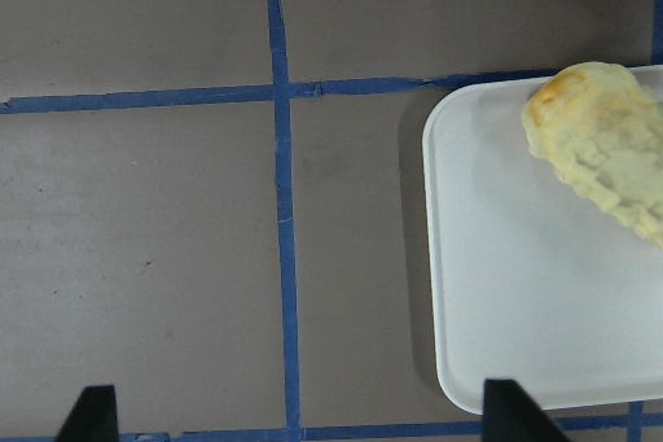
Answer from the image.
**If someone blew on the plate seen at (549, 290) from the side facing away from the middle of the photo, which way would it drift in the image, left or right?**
left

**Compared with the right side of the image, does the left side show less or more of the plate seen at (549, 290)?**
less

